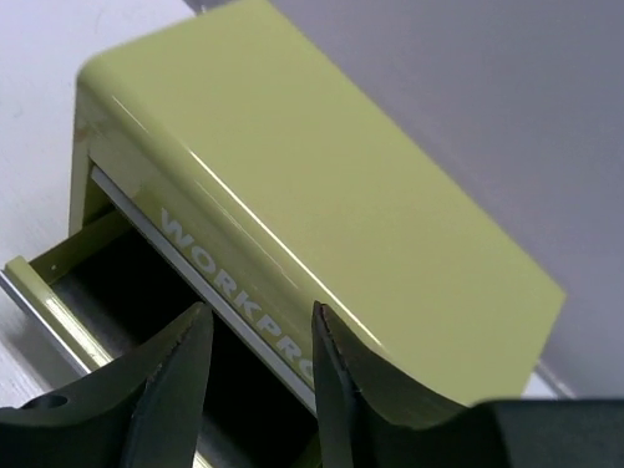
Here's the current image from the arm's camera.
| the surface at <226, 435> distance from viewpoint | 14 inches |
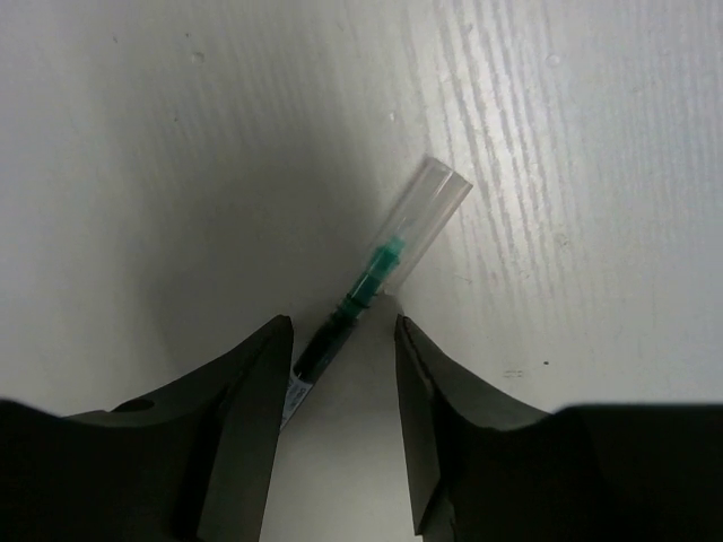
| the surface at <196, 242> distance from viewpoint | 6 inches |
